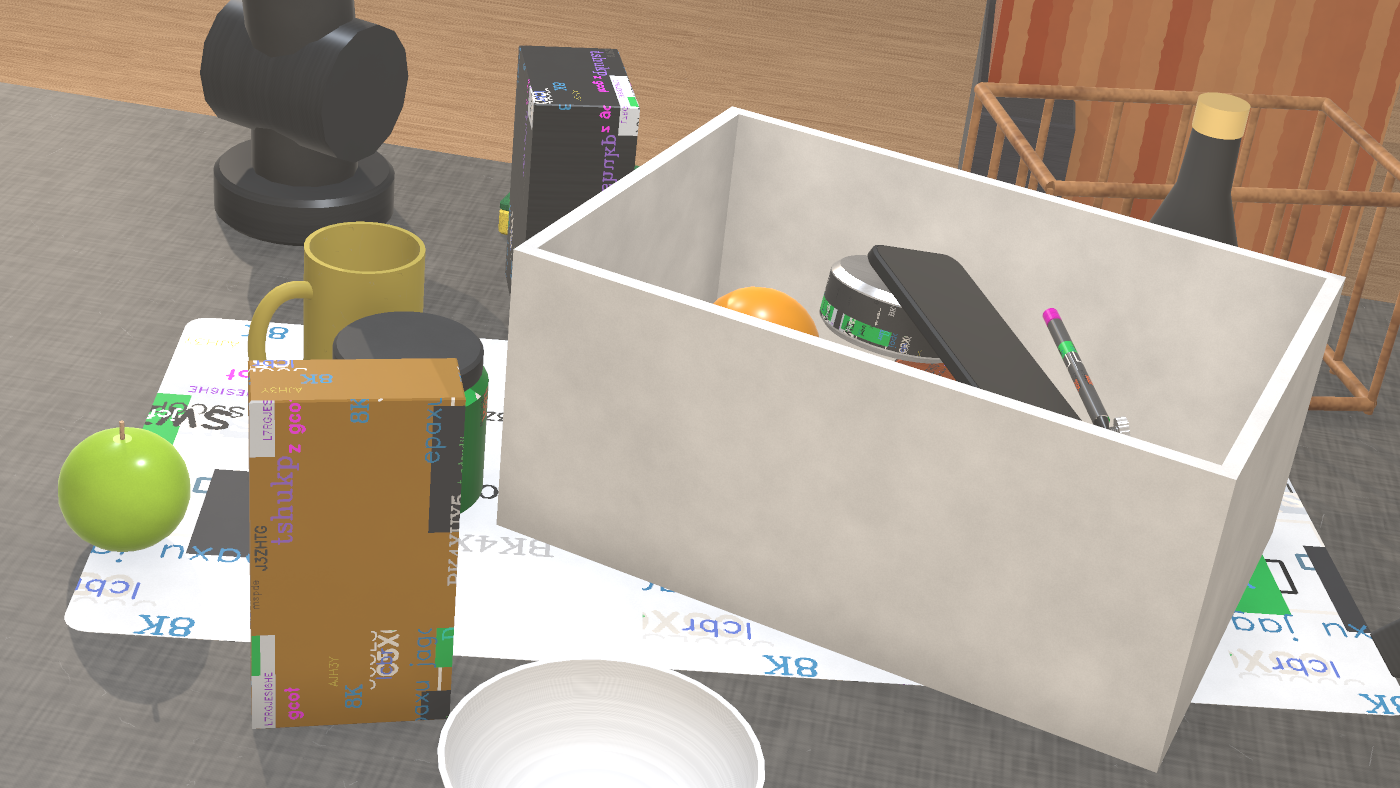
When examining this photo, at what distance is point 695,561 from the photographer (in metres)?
1.069

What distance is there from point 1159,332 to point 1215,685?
8.63 inches

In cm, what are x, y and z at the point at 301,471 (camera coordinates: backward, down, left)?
(-88.5, 3.4, 17.5)

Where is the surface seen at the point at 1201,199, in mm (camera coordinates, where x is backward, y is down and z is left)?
(-1178, -114, -293)

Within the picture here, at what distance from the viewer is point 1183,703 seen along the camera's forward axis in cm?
100.8

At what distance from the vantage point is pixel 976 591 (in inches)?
39.20

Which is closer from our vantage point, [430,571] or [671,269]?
[430,571]

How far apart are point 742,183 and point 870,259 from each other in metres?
0.195

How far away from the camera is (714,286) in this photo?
4.230 feet

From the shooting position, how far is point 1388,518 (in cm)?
122.8

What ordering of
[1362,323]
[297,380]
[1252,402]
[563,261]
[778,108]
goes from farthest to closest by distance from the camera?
[778,108] > [1362,323] > [1252,402] > [563,261] > [297,380]

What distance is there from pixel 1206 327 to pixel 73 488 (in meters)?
0.630

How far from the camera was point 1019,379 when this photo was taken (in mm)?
1063

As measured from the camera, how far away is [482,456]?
44.26 inches

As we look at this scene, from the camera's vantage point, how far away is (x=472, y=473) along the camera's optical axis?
1.114m

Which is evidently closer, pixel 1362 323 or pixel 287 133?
pixel 287 133

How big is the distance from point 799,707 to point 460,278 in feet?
1.617
